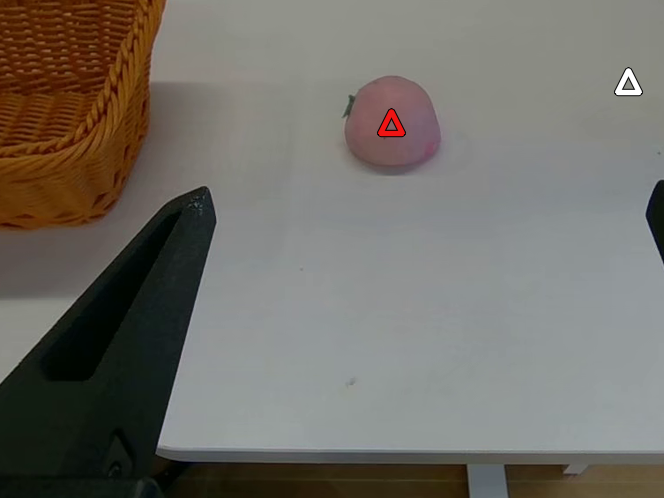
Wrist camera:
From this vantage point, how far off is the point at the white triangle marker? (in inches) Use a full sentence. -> The camera is separated from the point at the white triangle marker by 17.8 inches.
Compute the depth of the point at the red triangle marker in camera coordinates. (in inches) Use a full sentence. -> The depth of the point at the red triangle marker is 15.0 inches.
